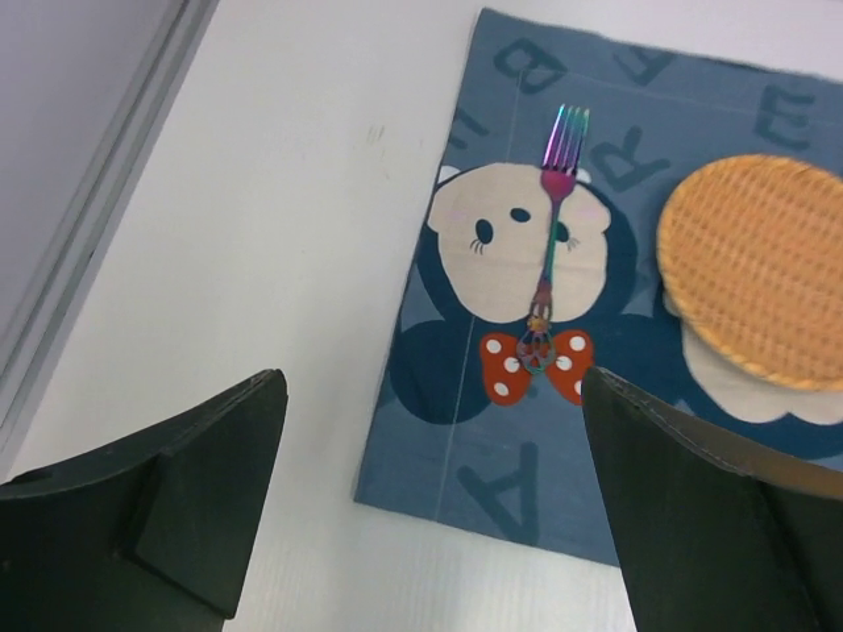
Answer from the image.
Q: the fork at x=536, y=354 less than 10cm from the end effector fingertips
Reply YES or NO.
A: NO
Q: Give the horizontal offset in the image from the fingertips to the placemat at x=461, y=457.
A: Right by 0.7in
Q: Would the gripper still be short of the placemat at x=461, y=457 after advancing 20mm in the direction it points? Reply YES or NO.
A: YES
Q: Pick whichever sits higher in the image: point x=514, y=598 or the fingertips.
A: The fingertips
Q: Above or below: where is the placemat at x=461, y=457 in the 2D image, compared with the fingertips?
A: Below
